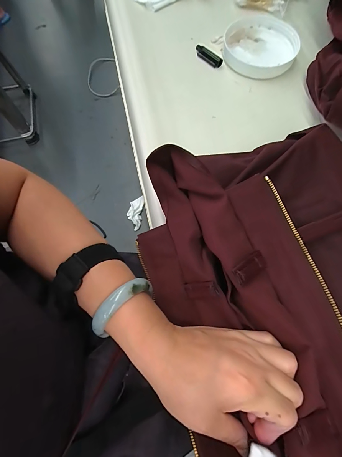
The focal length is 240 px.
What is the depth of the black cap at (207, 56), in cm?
38.2
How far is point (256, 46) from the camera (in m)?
0.370
